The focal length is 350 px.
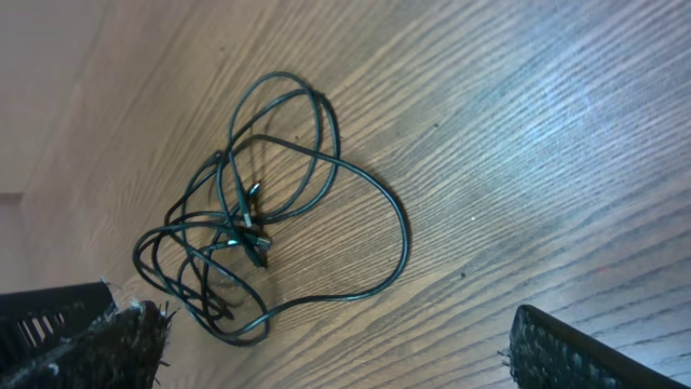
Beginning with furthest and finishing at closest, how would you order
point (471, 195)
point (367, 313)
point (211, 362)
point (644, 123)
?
point (211, 362) → point (367, 313) → point (471, 195) → point (644, 123)

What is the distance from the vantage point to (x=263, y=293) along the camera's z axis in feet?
1.163

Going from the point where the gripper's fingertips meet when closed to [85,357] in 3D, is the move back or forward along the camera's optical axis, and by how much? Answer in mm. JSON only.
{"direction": "back", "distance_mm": 29}

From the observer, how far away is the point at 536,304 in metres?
0.212

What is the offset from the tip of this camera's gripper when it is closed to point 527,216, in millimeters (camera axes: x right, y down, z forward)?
(113, -20, 117)

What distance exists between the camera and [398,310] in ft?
0.874

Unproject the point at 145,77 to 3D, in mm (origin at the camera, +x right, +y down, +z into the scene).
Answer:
(-268, -157, 473)

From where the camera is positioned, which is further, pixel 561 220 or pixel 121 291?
pixel 121 291

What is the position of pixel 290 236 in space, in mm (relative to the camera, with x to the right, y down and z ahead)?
(-48, 40, 328)

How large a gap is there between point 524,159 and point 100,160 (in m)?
0.625

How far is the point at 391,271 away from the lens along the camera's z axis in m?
0.269

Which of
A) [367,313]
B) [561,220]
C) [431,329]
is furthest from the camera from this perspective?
[367,313]

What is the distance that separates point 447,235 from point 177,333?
394 mm

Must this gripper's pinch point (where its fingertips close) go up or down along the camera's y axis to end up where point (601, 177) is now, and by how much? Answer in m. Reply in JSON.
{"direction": "up", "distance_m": 0.043}

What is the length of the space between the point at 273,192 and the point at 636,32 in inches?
11.10

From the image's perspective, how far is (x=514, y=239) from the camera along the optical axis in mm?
217

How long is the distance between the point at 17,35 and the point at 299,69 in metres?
0.504

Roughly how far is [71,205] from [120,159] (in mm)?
238

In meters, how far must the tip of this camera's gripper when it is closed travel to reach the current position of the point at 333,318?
0.222

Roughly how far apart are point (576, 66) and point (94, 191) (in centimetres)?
68.8

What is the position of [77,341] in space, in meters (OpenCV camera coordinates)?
(-0.052, 0.029, 0.068)

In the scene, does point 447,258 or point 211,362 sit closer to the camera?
point 447,258

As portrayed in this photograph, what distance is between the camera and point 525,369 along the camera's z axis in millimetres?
88

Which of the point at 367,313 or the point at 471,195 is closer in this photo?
the point at 471,195

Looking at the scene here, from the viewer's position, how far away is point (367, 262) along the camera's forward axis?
0.920 ft

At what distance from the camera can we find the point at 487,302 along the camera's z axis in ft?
0.748

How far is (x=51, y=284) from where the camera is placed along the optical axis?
761 mm
